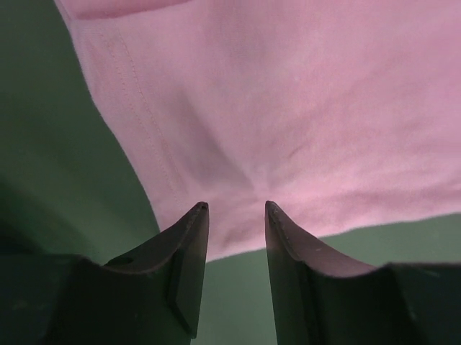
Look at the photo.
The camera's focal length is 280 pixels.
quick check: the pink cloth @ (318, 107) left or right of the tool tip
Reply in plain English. My answer: right.
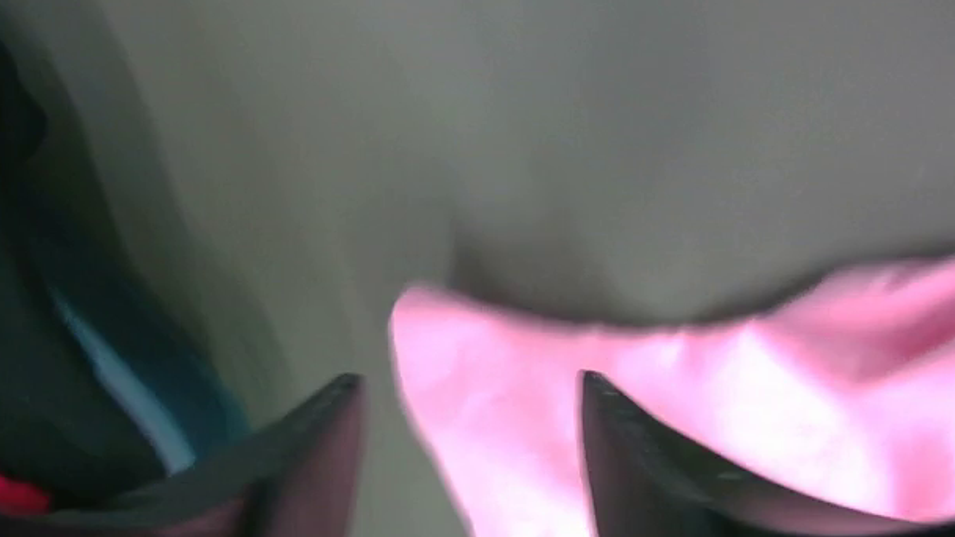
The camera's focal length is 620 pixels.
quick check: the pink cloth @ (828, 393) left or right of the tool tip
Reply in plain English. My answer: right.
